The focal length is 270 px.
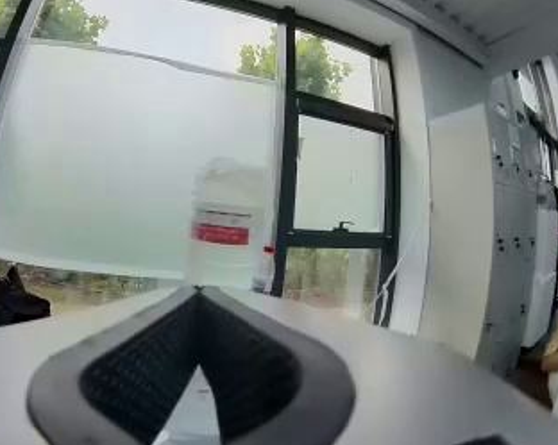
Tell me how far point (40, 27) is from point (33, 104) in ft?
1.667

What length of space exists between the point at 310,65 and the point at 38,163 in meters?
1.839

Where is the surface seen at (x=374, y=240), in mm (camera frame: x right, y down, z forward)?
(656, 133, 1954)

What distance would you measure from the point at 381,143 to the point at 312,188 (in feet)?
2.376

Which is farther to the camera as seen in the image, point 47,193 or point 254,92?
point 254,92

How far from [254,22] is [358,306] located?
2126 millimetres

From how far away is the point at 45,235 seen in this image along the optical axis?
3.524 feet

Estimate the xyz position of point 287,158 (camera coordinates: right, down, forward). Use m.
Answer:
(0.054, -0.366, 1.573)

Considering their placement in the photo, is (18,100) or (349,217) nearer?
(18,100)

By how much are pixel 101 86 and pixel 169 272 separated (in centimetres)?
108.3

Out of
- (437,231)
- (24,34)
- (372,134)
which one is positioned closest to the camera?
(24,34)

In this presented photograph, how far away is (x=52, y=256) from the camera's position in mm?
1102

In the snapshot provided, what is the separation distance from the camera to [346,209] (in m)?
1.839

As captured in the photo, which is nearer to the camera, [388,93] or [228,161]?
[228,161]

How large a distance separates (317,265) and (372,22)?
5.735 ft

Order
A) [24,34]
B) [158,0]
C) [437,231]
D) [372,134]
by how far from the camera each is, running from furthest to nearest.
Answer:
[372,134] → [437,231] → [158,0] → [24,34]

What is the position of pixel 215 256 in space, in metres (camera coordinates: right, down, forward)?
(-0.191, 0.109, 0.843)

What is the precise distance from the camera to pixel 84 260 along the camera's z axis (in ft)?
3.872

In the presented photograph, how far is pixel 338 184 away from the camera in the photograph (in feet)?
5.904

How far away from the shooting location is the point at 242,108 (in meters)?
1.488

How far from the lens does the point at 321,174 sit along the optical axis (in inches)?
67.97

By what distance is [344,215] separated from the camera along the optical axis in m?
1.836

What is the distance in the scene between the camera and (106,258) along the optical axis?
1230 millimetres
